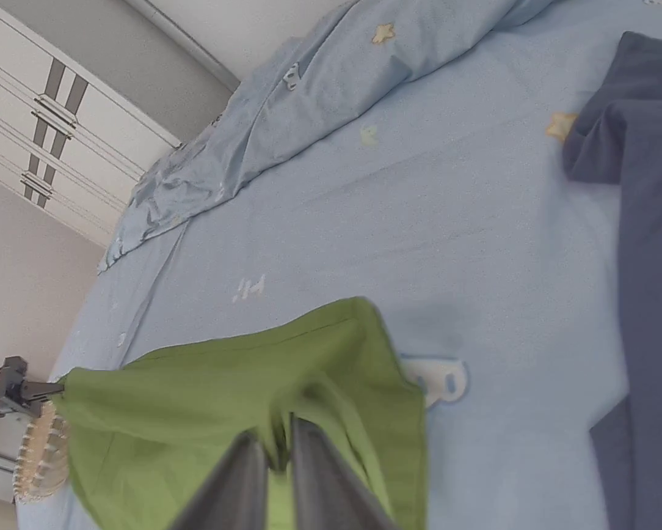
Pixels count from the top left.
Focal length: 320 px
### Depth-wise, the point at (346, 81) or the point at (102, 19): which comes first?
It looks like the point at (346, 81) is nearer.

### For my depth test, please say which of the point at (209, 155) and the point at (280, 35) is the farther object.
My answer is the point at (280, 35).

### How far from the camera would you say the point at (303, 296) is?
Maybe 29.0 cm.

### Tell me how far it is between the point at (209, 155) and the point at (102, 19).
Best guess: 115.7 cm.

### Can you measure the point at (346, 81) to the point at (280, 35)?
Straight line: 114.8 cm.

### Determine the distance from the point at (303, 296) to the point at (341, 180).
I get 14.1 cm.

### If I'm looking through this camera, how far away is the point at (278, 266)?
Looks like 33.9 cm.

